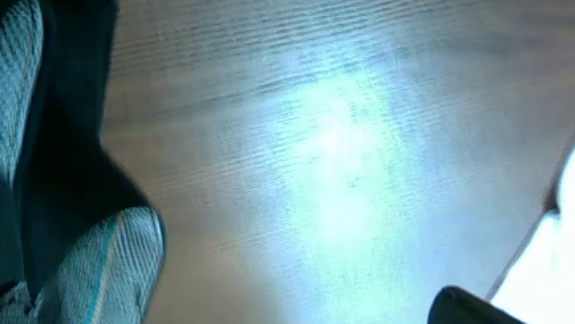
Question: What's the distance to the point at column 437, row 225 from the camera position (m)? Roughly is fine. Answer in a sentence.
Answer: From the lens, the point at column 437, row 225 is about 0.27m away.

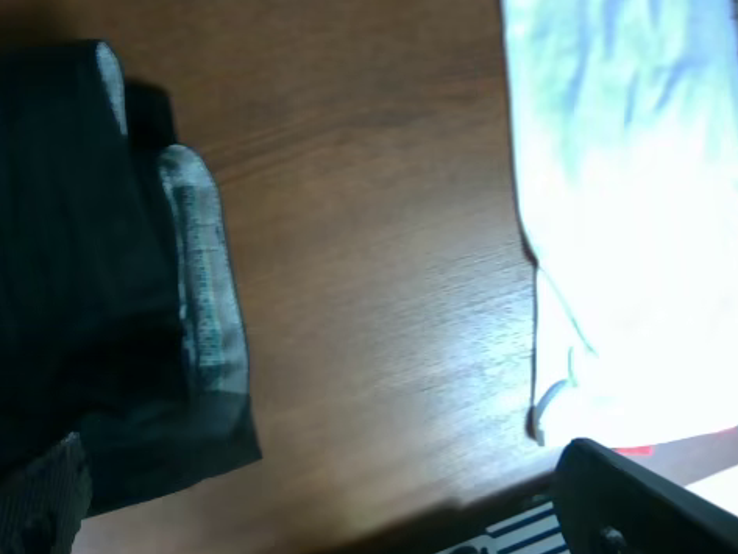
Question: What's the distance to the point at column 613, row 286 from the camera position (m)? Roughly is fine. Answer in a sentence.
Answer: From the lens, the point at column 613, row 286 is about 0.41m away.

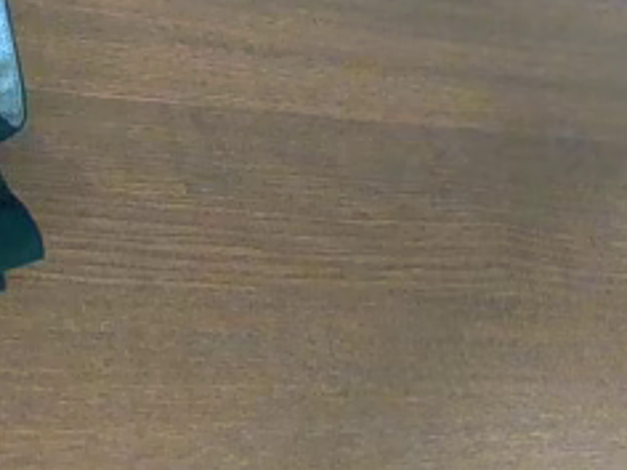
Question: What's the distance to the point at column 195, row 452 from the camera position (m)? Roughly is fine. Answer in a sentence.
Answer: From the lens, the point at column 195, row 452 is about 0.43m away.

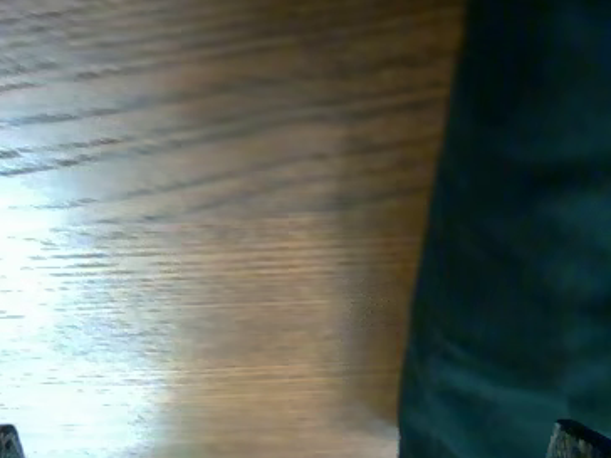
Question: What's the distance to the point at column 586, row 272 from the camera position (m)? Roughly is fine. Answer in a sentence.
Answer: From the lens, the point at column 586, row 272 is about 0.12m away.

